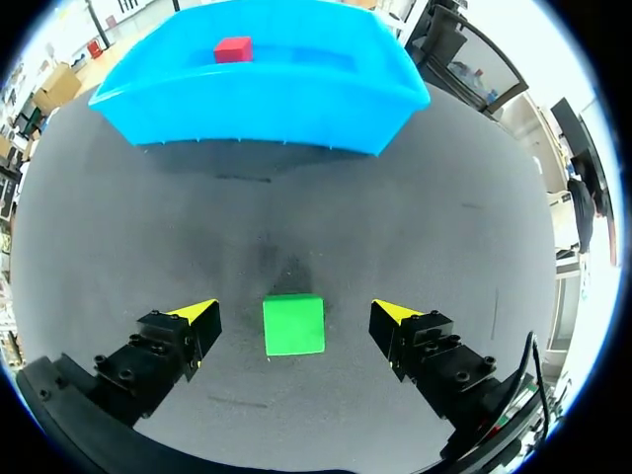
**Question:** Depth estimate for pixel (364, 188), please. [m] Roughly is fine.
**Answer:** I'd say 0.14 m.

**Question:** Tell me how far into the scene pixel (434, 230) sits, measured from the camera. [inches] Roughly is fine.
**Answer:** Its depth is about 6 in.

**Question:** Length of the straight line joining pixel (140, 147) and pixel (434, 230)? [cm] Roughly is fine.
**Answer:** Approximately 26 cm.

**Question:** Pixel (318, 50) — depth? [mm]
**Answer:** About 173 mm.

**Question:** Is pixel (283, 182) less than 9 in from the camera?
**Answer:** yes

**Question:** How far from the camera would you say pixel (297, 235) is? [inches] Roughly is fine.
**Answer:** Around 5 in.

